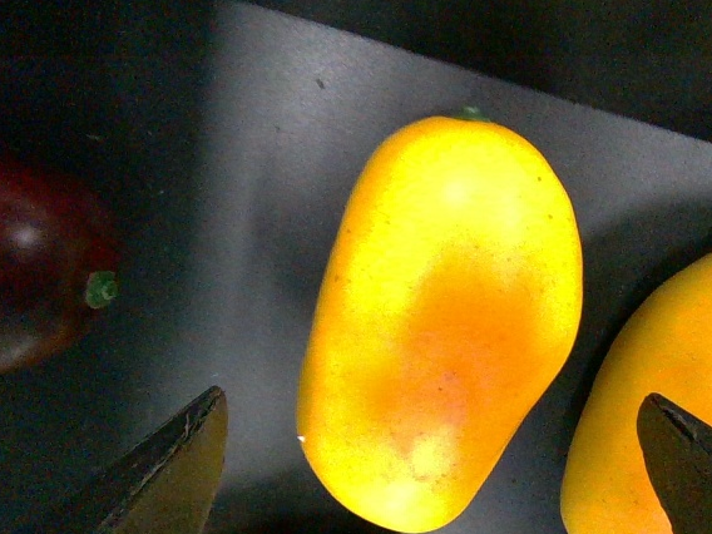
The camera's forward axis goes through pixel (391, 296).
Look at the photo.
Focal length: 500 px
**The orange-yellow mango's position minus the fingertip position, in camera axes x forward, y right, z up, units of millimetres: what is it?**
7, 3, 18

